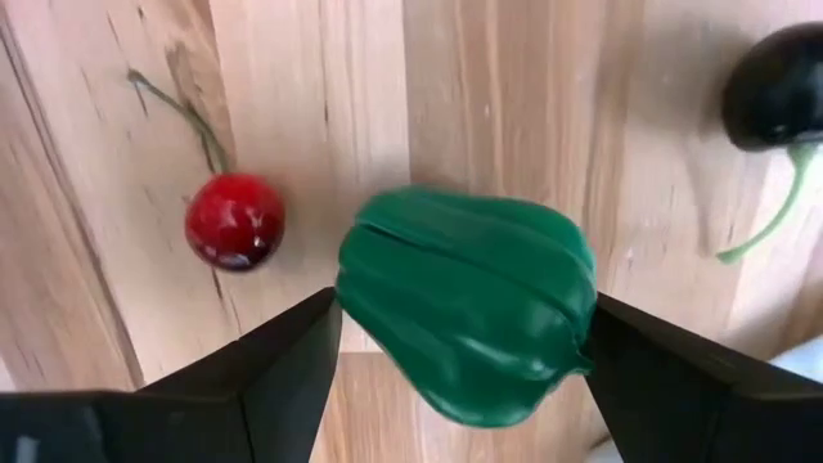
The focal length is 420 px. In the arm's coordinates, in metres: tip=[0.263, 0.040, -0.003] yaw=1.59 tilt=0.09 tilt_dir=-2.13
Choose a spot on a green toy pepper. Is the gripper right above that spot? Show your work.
Green toy pepper: at (464, 302)
Spot straight below the gripper: (459, 303)
Gap right in the picture: about 0.000 m
Gap up in the picture: about 0.014 m
Picture right, in the arm's axes = (cos(yaw), sin(yaw)) = (cos(1.59), sin(1.59)) = (-0.019, 1.000)
Picture up, in the arm's axes = (-sin(yaw), cos(yaw)) = (-1.000, -0.019)
Move = gap right * picture right + gap up * picture up = 0.000 * (-0.019, 1.000) + 0.014 * (-1.000, -0.019) = (-0.014, 0.000) m
Goal = tip + move = (0.263, 0.040) + (-0.014, 0.000) = (0.249, 0.040) m
Distance to move = sqrt((-0.014)^2 + 0.000^2) = 0.014 m
Lined up (within 0.02 m)? 0.014 < 0.02, so yes
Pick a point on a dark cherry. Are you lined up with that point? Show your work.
Dark cherry: at (772, 89)
Spot straight below the gripper: (459, 303)
Gap right in the picture: about 0.059 m
Gap up in the picture: about 0.053 m
Picture right, in the arm's axes = (cos(yaw), sin(yaw)) = (cos(1.59), sin(1.59)) = (-0.019, 1.000)
Picture up, in the arm's axes = (-sin(yaw), cos(yaw)) = (-1.000, -0.019)
Move = gap right * picture right + gap up * picture up = 0.059 * (-0.019, 1.000) + 0.053 * (-1.000, -0.019) = (-0.054, 0.058) m
Goal = tip + move = (0.263, 0.040) + (-0.054, 0.058) = (0.209, 0.098) m
Distance to move = sqrt((-0.054)^2 + 0.058^2) = 0.079 m
Lined up (within 0.02 m)? 0.079 >= 0.02, so no
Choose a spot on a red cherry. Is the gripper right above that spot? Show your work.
Red cherry: at (234, 220)
Spot straight below the gripper: (459, 303)
Gap right in the picture: about -0.052 m
Gap up in the picture: about 0.025 m
Picture right, in the arm's axes = (cos(yaw), sin(yaw)) = (cos(1.59), sin(1.59)) = (-0.019, 1.000)
Picture up, in the arm's axes = (-sin(yaw), cos(yaw)) = (-1.000, -0.019)
Move = gap right * picture right + gap up * picture up = -0.052 * (-0.019, 1.000) + 0.025 * (-1.000, -0.019) = (-0.024, -0.052) m
Goal = tip + move = (0.263, 0.040) + (-0.024, -0.052) = (0.239, -0.012) m
Distance to move = sqrt((-0.024)^2 + (-0.052)^2) = 0.057 m
Lined up (within 0.02 m)? 0.057 >= 0.02, so no
